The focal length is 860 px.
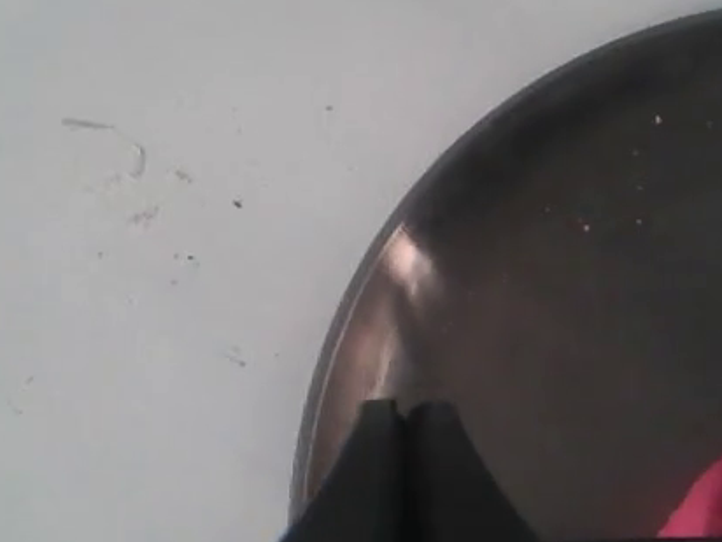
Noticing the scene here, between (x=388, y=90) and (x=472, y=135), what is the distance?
0.042m

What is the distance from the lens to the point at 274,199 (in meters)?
0.248

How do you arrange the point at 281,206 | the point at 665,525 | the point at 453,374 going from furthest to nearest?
1. the point at 281,206
2. the point at 453,374
3. the point at 665,525

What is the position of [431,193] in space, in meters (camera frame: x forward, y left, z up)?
(0.223, -0.018, 0.020)

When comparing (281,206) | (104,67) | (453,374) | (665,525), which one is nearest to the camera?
(665,525)

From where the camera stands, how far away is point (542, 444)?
0.680 feet

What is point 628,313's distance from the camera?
0.217 meters

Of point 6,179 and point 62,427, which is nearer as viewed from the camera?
point 62,427

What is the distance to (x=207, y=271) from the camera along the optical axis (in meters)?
0.241

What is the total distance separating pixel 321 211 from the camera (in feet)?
0.801

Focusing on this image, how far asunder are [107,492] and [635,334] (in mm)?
137

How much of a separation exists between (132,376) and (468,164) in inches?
4.12

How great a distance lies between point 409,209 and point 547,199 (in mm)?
38

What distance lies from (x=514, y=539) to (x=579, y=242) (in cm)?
15.2

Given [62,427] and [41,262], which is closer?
[62,427]

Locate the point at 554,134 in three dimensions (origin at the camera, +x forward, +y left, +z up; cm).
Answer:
(23.0, -5.2, 3.7)

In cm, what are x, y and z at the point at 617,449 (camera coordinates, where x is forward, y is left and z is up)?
(20.5, -6.1, -4.2)

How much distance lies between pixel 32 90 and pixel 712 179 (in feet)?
0.672

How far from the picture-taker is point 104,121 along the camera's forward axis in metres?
0.266

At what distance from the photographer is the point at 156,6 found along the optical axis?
28.3cm

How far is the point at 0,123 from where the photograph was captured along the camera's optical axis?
0.890ft

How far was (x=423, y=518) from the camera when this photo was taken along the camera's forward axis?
87 millimetres

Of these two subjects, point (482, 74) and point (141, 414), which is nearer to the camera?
point (141, 414)
